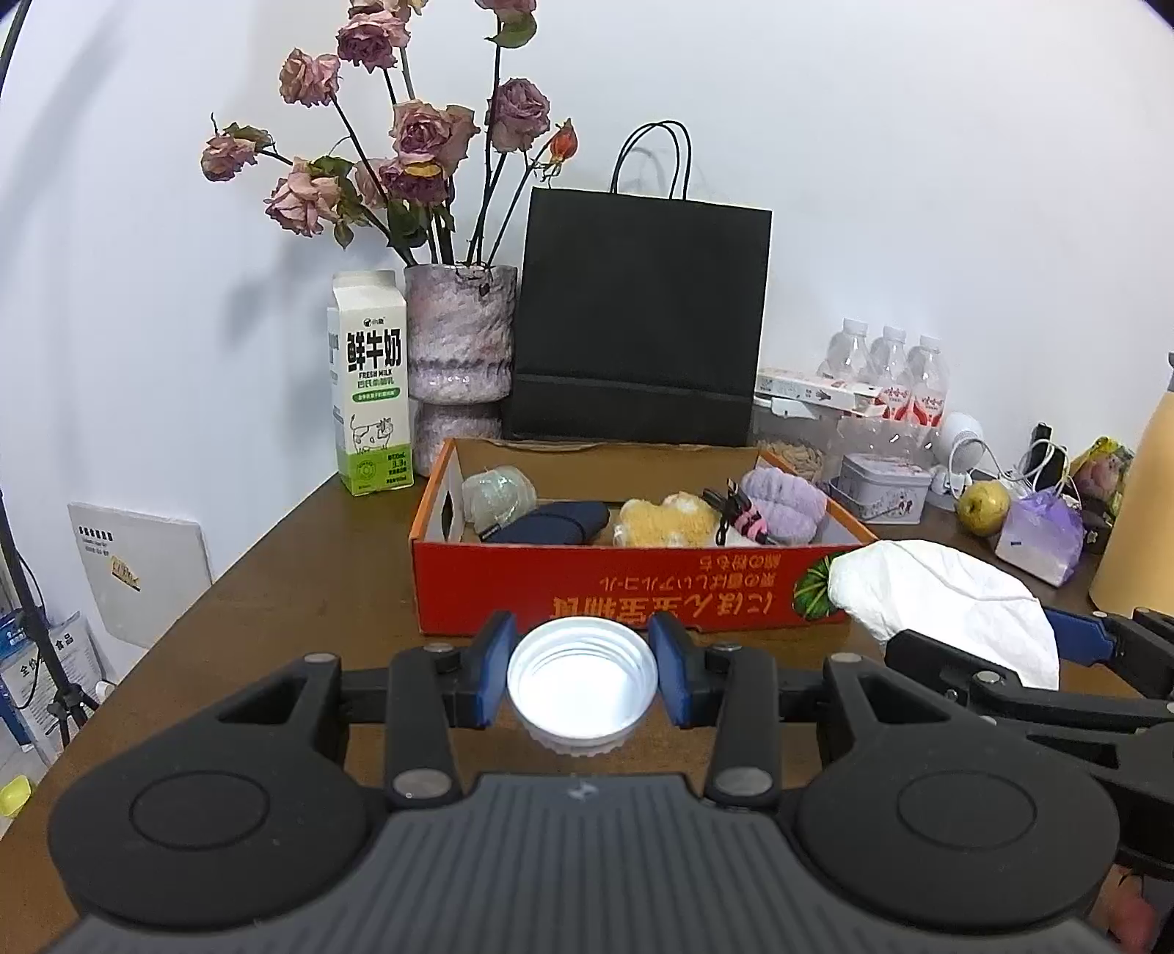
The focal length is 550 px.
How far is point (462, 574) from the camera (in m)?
0.324
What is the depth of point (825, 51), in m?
0.492
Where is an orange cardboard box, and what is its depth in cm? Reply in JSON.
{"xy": [715, 588], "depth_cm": 35.0}
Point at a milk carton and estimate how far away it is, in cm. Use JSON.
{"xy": [368, 316], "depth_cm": 49.1}
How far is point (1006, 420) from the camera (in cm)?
66.0
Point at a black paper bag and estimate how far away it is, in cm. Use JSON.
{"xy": [637, 326], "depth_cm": 53.8}
